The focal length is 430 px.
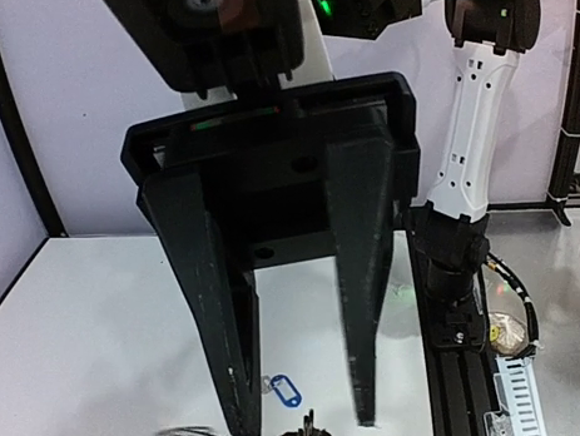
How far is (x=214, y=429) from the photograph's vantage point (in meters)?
0.439

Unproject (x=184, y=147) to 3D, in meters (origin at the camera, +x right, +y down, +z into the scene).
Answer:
(-0.034, -0.023, 0.134)

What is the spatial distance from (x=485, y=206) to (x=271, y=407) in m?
0.333

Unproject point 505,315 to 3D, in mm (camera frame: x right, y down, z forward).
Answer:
(288, 130, 517)

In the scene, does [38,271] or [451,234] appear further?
[38,271]

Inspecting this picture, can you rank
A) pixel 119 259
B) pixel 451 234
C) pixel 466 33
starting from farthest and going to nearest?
pixel 119 259, pixel 451 234, pixel 466 33

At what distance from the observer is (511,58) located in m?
0.374

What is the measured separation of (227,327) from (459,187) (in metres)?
0.395

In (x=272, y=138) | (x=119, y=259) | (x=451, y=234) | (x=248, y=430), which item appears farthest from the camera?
(x=119, y=259)

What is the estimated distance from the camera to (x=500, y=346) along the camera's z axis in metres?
0.478

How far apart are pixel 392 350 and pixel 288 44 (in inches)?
18.38

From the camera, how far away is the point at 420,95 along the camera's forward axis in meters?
0.632

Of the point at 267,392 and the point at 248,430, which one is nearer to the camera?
the point at 248,430

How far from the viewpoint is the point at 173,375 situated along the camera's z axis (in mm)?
508

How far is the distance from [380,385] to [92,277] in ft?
1.659

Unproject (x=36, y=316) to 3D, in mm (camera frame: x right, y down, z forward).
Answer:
(-421, 162, 618)

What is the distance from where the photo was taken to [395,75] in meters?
0.138

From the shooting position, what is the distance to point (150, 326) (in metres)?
0.581

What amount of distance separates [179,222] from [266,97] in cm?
5.2

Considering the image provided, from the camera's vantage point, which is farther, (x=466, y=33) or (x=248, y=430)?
(x=466, y=33)

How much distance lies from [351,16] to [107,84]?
1.931ft

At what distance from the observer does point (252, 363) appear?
113mm

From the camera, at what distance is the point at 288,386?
1.568ft
